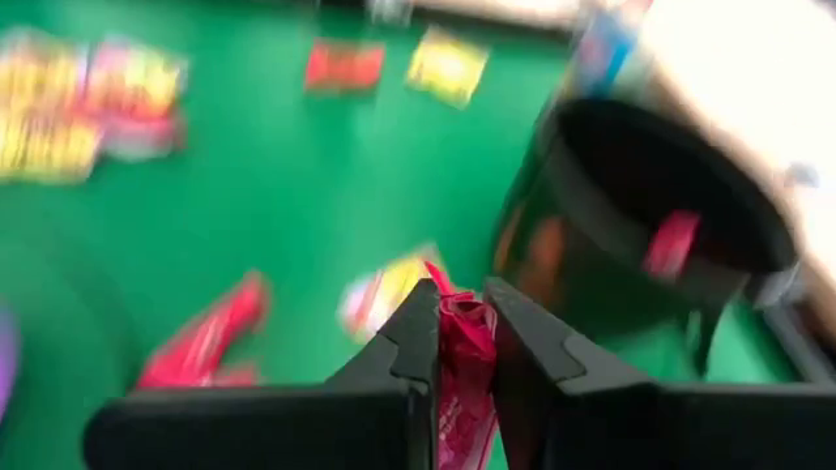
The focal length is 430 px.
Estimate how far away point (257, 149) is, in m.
0.367
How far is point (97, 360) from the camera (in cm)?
24.6
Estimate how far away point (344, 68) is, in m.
0.446
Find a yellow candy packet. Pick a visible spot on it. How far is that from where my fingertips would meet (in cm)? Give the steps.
Where the fingertips would meet: pixel (459, 306), depth ≈ 10.9 cm
Yellow candy packet: pixel (448, 60), depth ≈ 51.3 cm
Ahead = object depth - fingertip depth = 51.3 - 10.9 = 40.4 cm
Right of the fingertips ≈ 2.7 cm
Down from the fingertips ≈ -22.7 cm
Total distance = √(ahead² + right² + down²) = √(40.4² + 2.7² + (-22.7)²) = 46.4 cm
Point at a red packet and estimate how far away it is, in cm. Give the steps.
Pixel: (344, 65)
Edge pixels: (307, 65), (380, 69)
Span in the image = √((380 - 307)² + (69 - 65)²) = 73 px
Real span ≈ 7.6 cm
Distance = focal length · real span / span in the image = 430 · 7.6 / 73 = 44.8 cm
